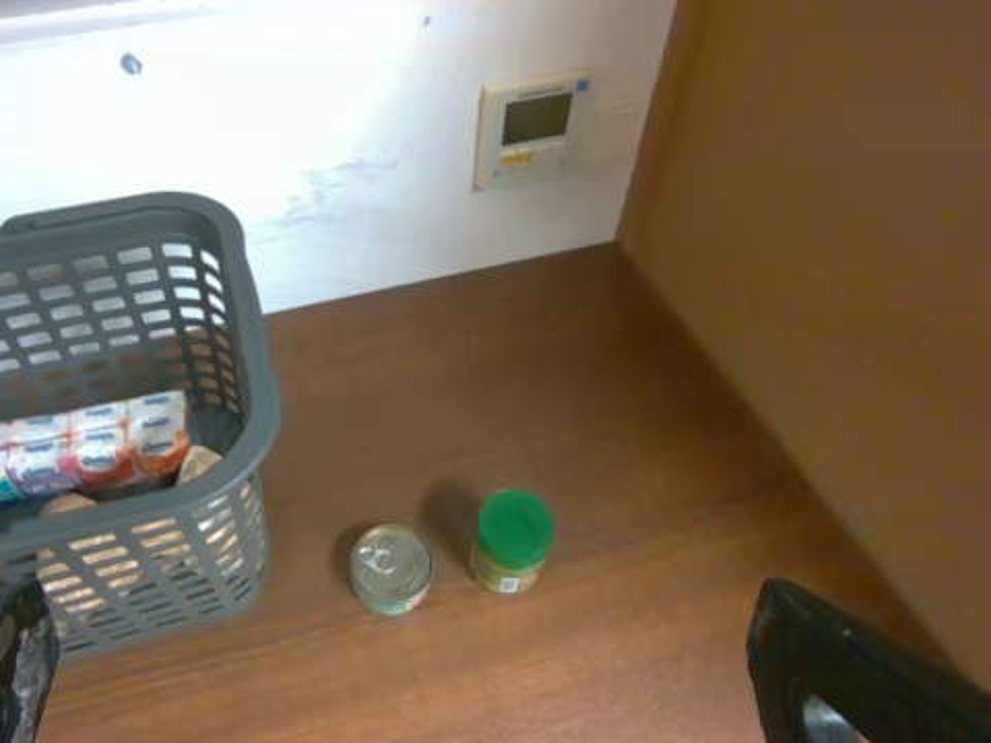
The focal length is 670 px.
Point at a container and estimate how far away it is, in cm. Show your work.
Location: (517, 519)
Endpoints: (504, 593), (523, 491)
Size in pixels = √((523 - 504)² + (593 - 491)²) = 104 px
True size ≈ 9.6 cm
Distance from the camera = focal length · true size / size in pixels = 670 · 9.6 / 104 = 61.8 cm
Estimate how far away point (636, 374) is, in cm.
79.3
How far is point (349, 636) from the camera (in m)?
0.596
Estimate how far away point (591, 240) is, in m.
0.935
